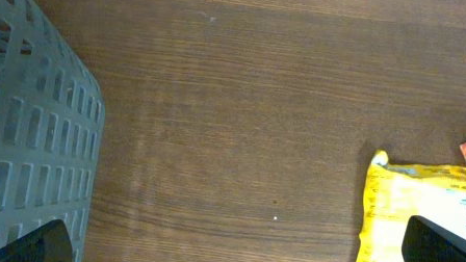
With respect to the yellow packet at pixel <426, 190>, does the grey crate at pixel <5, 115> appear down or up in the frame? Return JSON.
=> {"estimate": "up"}
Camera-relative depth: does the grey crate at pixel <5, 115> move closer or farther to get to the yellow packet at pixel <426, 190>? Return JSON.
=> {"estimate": "farther"}
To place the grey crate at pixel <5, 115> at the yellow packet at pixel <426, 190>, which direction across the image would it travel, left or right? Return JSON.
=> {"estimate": "right"}
